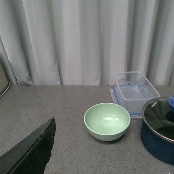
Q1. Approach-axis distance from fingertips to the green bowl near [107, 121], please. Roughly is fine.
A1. ~28 cm.

